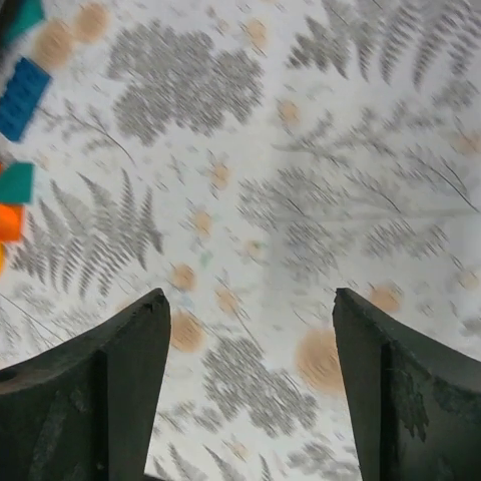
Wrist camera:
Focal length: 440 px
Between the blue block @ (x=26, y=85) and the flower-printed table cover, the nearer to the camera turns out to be the flower-printed table cover.
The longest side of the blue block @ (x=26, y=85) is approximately 6.4 cm.
